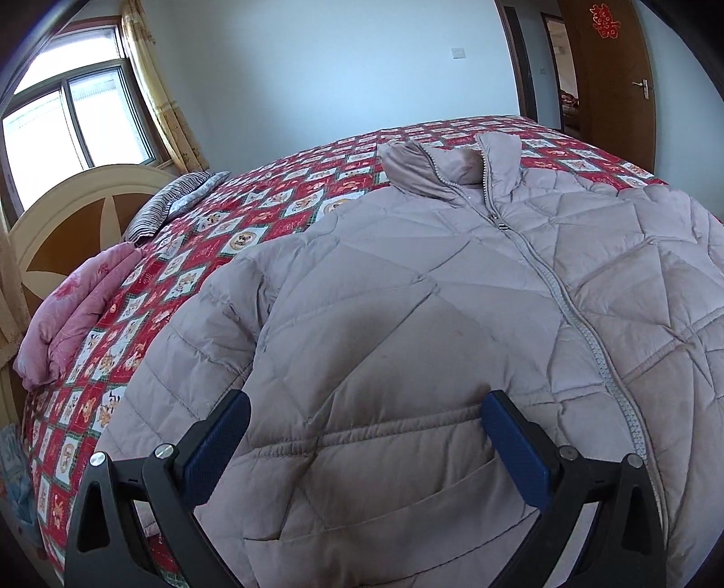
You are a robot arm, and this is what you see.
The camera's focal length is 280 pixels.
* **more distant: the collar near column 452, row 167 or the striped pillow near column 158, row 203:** the striped pillow
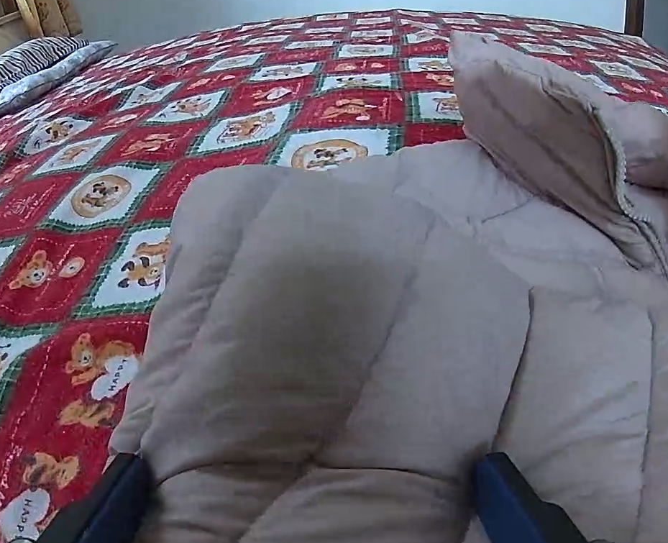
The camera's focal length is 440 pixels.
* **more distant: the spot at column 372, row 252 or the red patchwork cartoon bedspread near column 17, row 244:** the red patchwork cartoon bedspread near column 17, row 244
